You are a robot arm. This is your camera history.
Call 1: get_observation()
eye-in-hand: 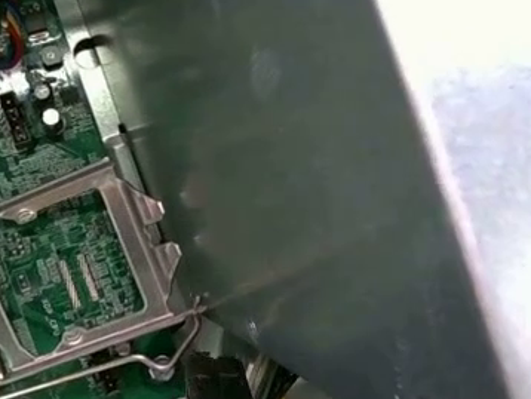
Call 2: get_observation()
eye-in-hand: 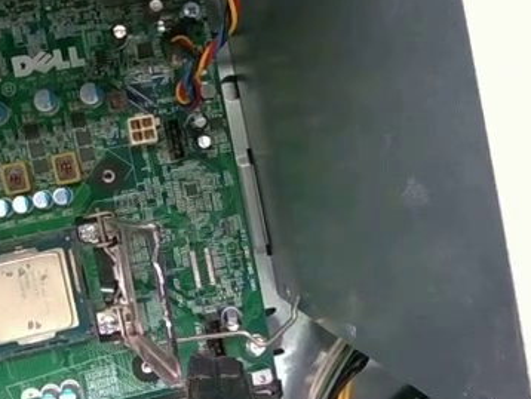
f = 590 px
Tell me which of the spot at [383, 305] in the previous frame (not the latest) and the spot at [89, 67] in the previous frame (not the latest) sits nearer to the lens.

the spot at [383, 305] in the previous frame (not the latest)

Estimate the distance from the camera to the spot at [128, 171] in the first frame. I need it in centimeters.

around 18.0 centimeters

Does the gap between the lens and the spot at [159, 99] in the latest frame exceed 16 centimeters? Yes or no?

yes

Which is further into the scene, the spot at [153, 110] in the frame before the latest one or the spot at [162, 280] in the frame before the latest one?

the spot at [162, 280] in the frame before the latest one

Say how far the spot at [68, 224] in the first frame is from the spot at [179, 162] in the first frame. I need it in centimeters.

around 6.2 centimeters

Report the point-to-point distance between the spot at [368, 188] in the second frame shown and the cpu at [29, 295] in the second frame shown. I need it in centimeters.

around 13.2 centimeters

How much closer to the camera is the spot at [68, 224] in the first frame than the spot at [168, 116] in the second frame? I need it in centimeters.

5.3 centimeters

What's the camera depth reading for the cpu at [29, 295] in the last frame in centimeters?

around 20.5 centimeters

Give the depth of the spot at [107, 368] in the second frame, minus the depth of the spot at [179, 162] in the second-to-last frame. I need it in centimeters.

9.3 centimeters

